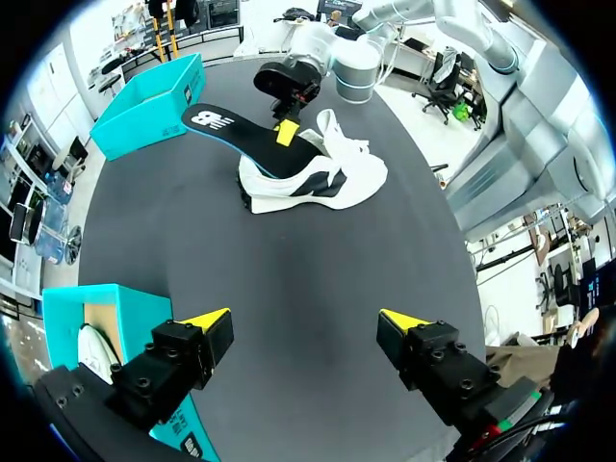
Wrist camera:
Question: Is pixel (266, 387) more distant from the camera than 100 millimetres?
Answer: Yes

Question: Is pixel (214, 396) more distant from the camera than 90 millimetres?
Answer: Yes

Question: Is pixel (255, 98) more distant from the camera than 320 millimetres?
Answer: Yes

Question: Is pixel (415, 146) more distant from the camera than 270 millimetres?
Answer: Yes

